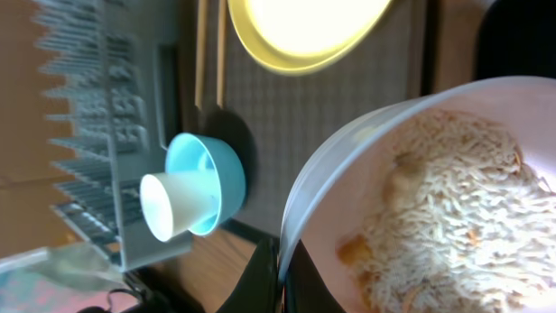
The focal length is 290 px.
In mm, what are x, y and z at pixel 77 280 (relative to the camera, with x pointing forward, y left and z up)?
(947, 659, -406)

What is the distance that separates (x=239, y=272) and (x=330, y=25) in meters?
0.304

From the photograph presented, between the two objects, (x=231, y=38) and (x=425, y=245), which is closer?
(x=425, y=245)

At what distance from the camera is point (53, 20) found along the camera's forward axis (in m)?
0.605

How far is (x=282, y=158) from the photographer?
29.5 cm

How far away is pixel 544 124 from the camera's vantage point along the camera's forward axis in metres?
0.101

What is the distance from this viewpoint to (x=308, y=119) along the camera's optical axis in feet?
0.877

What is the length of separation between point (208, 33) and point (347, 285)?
0.326 meters

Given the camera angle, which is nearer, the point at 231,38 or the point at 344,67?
the point at 344,67

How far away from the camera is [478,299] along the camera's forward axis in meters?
0.123

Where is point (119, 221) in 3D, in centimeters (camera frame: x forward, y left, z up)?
(38.7, 21.1, -8.7)

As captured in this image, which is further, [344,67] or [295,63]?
[295,63]

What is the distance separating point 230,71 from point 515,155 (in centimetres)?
28.3

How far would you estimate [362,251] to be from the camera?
130 millimetres

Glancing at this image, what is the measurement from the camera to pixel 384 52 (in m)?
0.212

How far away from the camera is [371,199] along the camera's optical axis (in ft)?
0.417

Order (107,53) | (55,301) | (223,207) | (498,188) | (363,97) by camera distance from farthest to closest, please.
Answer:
(55,301), (107,53), (223,207), (363,97), (498,188)

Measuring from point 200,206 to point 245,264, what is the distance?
100 mm

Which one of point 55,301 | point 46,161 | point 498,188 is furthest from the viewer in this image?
point 55,301

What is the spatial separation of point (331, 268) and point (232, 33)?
0.922 feet

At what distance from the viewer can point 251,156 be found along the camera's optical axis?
32.8 centimetres

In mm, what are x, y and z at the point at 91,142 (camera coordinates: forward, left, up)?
(699, 451, 35)

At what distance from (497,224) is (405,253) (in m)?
0.038
